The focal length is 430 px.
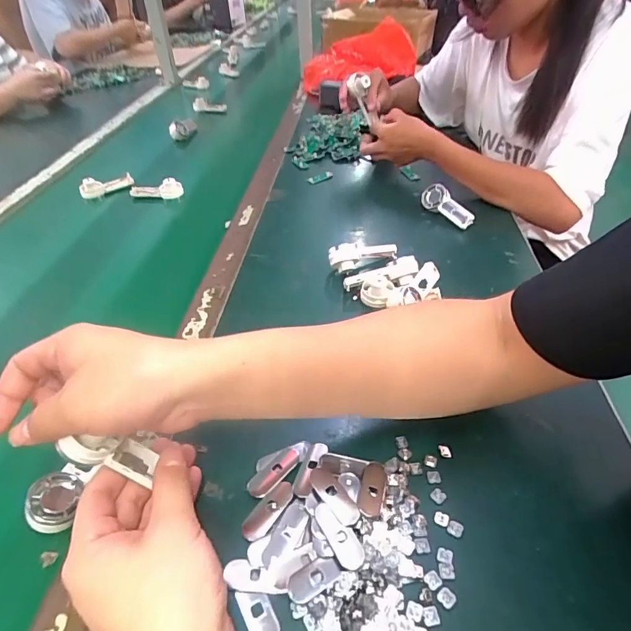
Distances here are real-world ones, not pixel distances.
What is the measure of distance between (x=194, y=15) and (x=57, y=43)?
483 mm

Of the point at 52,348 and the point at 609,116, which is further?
the point at 609,116

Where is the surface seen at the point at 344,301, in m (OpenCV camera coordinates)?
(0.036, -0.017, 0.540)

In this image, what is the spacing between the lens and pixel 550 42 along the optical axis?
28.61 inches

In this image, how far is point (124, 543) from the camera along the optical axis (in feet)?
0.815

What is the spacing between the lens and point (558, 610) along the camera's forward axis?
28.2 cm

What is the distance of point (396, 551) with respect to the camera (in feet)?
1.013

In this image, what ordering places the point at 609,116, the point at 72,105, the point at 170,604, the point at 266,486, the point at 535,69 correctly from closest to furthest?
the point at 170,604
the point at 266,486
the point at 609,116
the point at 535,69
the point at 72,105

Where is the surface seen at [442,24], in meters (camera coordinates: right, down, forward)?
(0.523, -1.200, 1.787)

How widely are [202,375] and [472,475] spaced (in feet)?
0.776

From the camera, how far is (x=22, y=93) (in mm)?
983

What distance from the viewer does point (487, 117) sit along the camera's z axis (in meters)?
0.861

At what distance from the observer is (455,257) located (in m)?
0.596

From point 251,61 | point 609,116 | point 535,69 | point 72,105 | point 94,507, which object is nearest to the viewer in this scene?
point 94,507

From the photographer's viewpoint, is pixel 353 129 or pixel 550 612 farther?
pixel 353 129

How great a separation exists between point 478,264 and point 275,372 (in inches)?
16.07

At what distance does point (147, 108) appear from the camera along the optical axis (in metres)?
1.041

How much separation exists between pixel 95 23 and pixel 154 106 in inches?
22.32

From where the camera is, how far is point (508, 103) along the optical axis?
790mm

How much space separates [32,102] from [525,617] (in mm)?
1288

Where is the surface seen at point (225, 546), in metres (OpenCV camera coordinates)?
(-0.066, 0.169, 0.316)

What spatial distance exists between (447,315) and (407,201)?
46.0cm

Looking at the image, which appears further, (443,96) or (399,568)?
(443,96)
